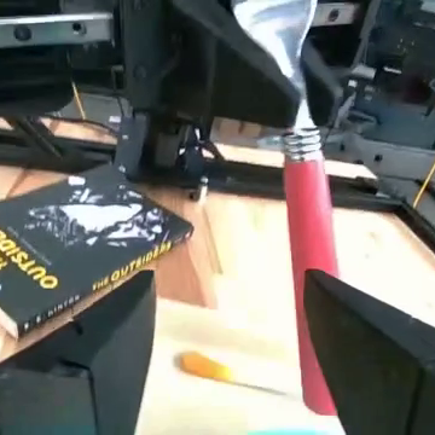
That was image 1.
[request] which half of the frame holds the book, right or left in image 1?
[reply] left
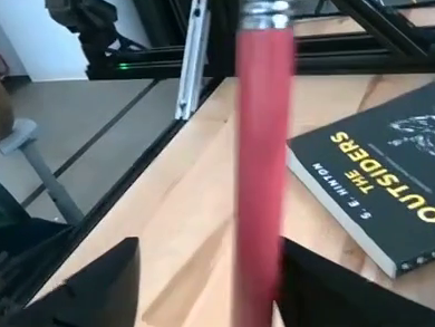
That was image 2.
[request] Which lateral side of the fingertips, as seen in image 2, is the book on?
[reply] right
